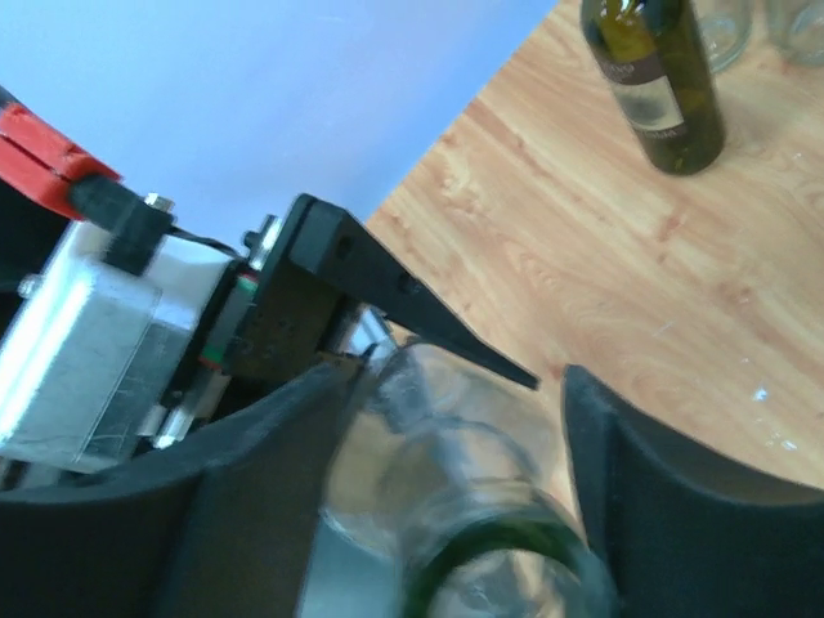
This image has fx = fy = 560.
Operator: For this image, determine the depth of the pale label at column 639, row 80. No need to be exact. Answer in a sentence.
Robot: From the lens, the pale label at column 639, row 80 is about 40cm away.
Operator: How far does the camera sit from the dark labelled bottle at column 643, row 35? No need to be exact. Answer in a sentence.
Robot: The depth at the dark labelled bottle at column 643, row 35 is 37cm.
Operator: width of the pale label at column 639, row 80? No need to be exact. Answer in a sentence.
Robot: The pale label at column 639, row 80 is approximately 4cm in width.
